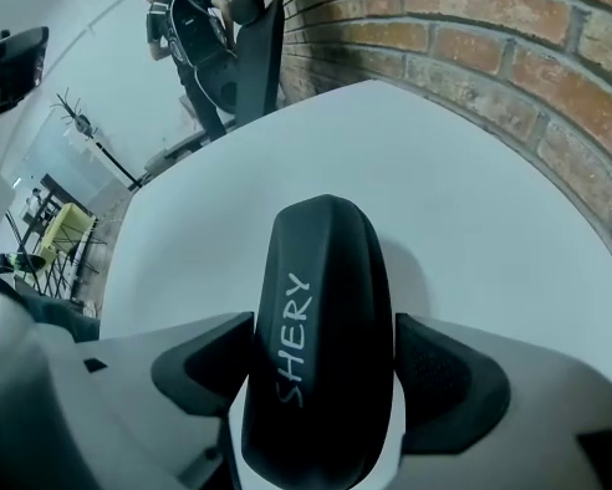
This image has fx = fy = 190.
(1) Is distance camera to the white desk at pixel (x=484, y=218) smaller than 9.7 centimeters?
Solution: Nope.
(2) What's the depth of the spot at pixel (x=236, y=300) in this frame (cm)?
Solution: Close to 15.9 centimeters.
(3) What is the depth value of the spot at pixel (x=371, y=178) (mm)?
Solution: The depth is 180 millimeters.
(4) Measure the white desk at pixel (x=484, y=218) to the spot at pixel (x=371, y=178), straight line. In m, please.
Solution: 0.116 meters
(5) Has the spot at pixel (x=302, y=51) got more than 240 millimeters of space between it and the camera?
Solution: Yep.
